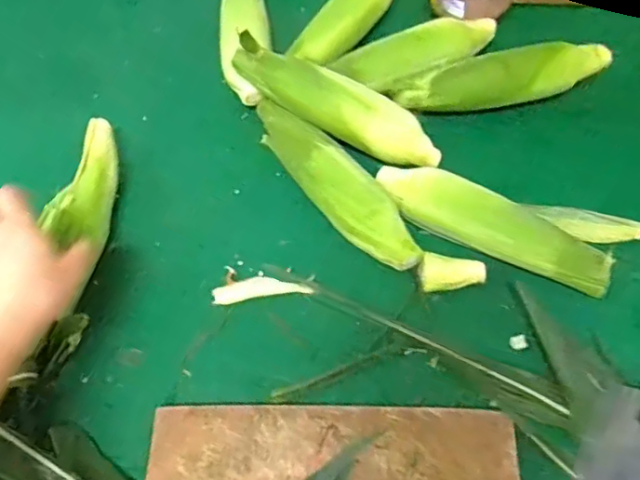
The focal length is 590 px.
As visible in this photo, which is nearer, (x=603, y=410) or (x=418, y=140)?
(x=603, y=410)

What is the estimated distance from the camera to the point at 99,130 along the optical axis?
1.953ft

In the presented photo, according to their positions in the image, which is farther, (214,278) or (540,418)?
(214,278)

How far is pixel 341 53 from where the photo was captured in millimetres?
661

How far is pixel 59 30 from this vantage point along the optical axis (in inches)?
28.53

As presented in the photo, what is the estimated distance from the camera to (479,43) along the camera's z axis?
0.675 meters

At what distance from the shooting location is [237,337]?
533 mm

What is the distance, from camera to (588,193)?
62.0cm

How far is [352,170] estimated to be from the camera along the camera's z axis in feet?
1.824

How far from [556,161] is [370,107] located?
0.215m

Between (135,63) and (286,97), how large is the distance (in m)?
0.227

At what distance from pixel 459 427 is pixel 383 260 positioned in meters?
0.159

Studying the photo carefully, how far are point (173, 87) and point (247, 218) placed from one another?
19.8 centimetres

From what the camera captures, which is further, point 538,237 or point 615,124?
point 615,124

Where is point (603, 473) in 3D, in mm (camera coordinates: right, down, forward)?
(221, 182, 460)

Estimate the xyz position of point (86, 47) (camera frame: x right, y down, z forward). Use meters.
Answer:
(-0.283, -0.233, 0.714)

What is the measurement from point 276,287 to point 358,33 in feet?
1.041

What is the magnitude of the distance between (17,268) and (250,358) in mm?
207

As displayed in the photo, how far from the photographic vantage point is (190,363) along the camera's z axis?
1.714 ft

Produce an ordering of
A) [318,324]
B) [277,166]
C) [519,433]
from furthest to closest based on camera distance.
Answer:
1. [277,166]
2. [318,324]
3. [519,433]

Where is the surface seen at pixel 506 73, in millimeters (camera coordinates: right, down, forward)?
(193, -173, 609)

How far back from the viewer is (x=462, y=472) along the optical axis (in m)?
0.465

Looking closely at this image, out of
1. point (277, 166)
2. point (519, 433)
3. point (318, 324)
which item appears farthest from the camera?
point (277, 166)
